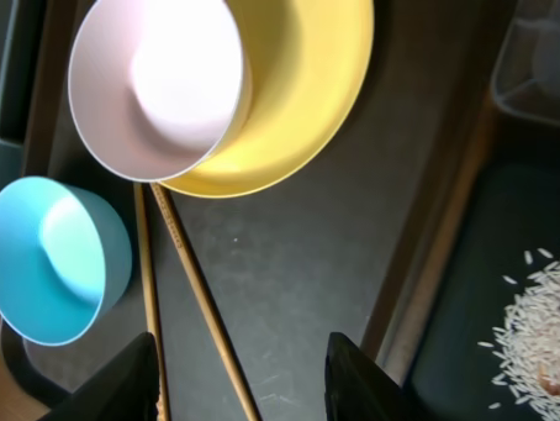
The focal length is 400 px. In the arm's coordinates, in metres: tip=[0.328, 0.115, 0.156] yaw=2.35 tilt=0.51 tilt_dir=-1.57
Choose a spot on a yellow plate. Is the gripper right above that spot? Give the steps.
Yellow plate: pixel (307, 36)
Where the gripper would land: (336, 257)
Error right in the image ~ -0.019 m
Error up in the image ~ 0.133 m
Image right, in the arm's axes = (cos(yaw), sin(yaw)) = (cos(2.35), sin(2.35)) = (-0.703, 0.711)
Image up, in the arm's axes = (-sin(yaw), cos(yaw)) = (-0.711, -0.703)
Move = error right * image right + error up * image up = -0.019 * (-0.703, 0.711) + 0.133 * (-0.711, -0.703) = (-0.081, -0.107) m
Target = tip + move = (0.328, 0.115) + (-0.081, -0.107) = (0.247, 0.008) m
Distance to move = sqrt((-0.081)**2 + (-0.107)**2) = 0.134 m
Lined up (within 0.02 m)? 0.134 >= 0.02, so no
